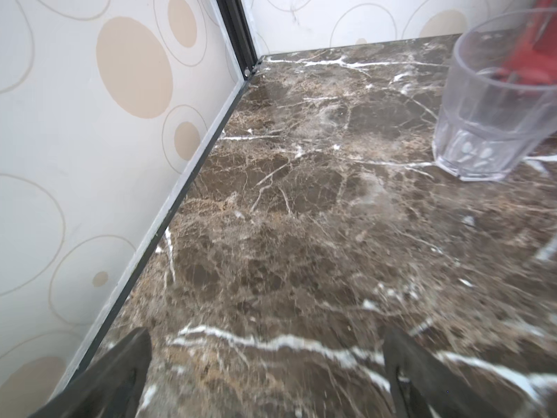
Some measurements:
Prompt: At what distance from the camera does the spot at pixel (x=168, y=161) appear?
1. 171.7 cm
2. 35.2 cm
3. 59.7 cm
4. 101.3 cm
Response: 2

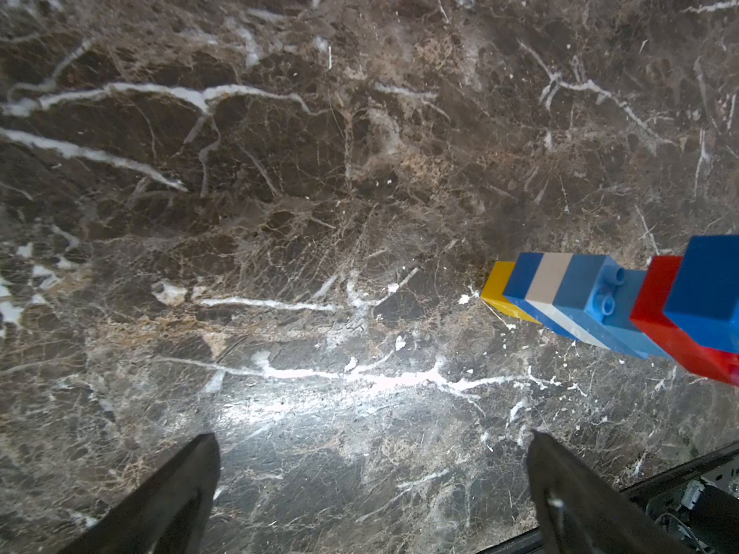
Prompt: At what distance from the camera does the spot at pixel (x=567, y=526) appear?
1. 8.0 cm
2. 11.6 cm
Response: 1

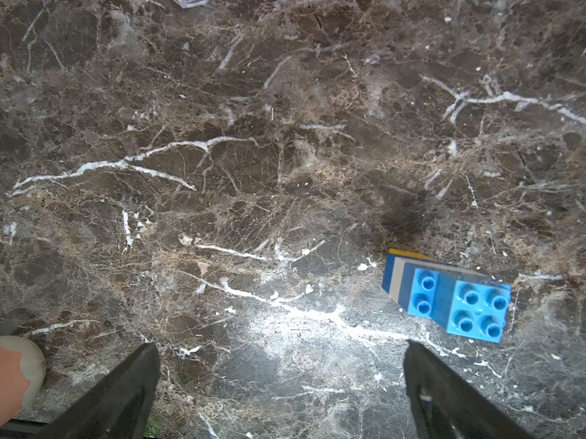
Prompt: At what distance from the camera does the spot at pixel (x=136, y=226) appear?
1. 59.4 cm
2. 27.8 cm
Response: 2

